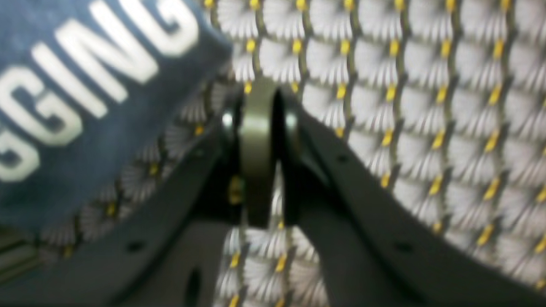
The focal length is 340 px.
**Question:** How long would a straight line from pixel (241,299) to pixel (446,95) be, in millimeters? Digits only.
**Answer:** 171

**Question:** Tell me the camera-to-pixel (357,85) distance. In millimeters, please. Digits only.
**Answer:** 195

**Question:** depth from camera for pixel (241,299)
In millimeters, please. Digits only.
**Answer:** 212

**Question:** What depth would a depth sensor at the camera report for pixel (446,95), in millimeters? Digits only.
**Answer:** 190

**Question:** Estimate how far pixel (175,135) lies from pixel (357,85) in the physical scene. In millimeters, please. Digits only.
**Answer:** 114

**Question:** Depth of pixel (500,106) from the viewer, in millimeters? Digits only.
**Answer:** 187

